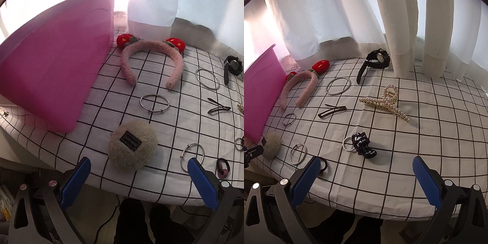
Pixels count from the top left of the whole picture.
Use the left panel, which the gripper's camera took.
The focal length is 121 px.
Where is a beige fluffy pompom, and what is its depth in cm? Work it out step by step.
Location: (132, 148)
Opposite edges: (113, 163), (150, 127)
Size in pixels = sqrt((150 - 113)^2 + (163 - 127)^2) = 52 px
True size ≈ 7.1 cm
Depth = focal length * true size / size in pixels = 121 * 7.1 / 52 = 16.5 cm
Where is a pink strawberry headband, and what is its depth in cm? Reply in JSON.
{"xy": [152, 45], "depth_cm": 27.0}
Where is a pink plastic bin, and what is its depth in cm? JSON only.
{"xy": [46, 71], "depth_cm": 8.8}
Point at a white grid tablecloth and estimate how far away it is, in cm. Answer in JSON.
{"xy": [178, 114], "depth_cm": 21.7}
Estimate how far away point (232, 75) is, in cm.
27.5
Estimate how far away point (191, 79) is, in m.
0.254
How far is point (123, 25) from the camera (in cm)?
31.5
